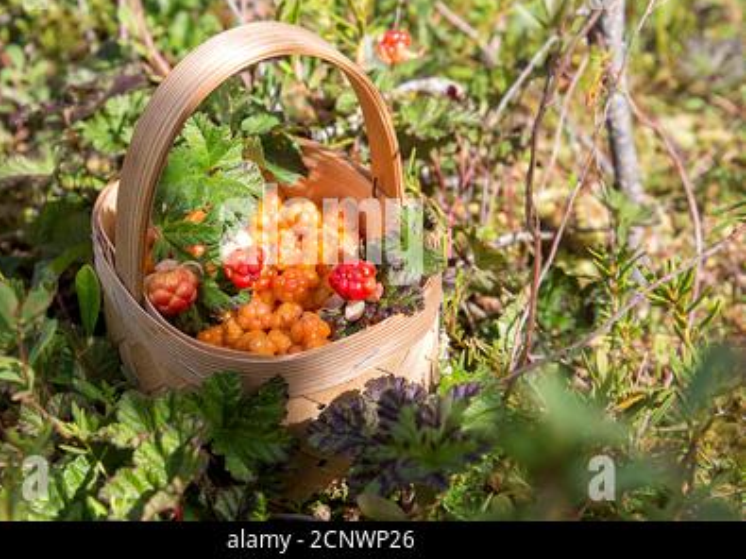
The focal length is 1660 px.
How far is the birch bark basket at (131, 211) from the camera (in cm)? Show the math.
Edge pixels: (289, 24), (289, 424)
Physical size ≈ 14.5 cm
Size in the image = 424 - 24 = 400 px
Depth = focal length × physical size / size in the image = 1660 × 14.5 / 400 = 60.2 cm
